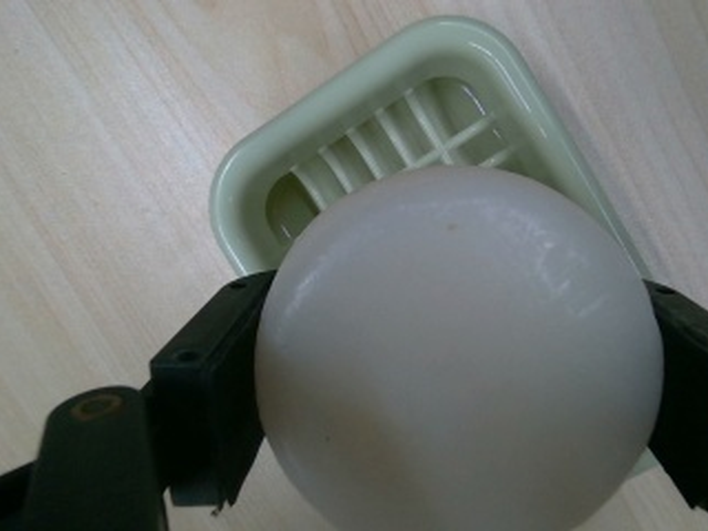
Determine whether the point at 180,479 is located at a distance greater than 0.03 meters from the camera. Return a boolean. true
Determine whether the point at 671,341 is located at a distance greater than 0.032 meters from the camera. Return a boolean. true
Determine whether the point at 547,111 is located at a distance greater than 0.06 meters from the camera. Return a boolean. true
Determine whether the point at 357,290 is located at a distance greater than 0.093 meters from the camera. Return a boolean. false
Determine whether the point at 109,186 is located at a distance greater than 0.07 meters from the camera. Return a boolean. true
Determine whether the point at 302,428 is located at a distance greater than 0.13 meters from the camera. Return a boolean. false
